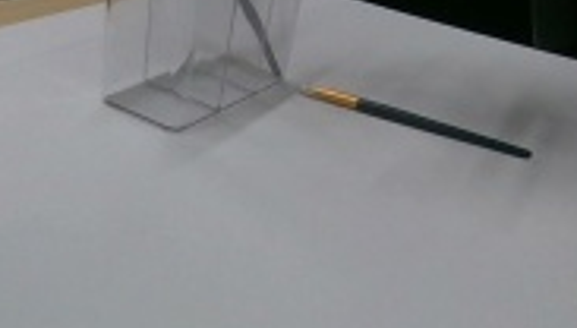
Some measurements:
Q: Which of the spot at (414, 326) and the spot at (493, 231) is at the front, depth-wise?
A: The spot at (414, 326)
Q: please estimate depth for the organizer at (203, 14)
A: Approximately 36.3 cm
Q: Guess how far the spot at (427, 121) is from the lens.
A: Approximately 44.9 cm
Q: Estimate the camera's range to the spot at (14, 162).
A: Approximately 32.5 cm
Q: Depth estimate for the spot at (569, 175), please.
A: Approximately 43.1 cm
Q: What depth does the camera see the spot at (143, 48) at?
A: Approximately 37.5 cm
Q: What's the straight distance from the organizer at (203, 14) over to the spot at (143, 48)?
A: Approximately 4.0 cm
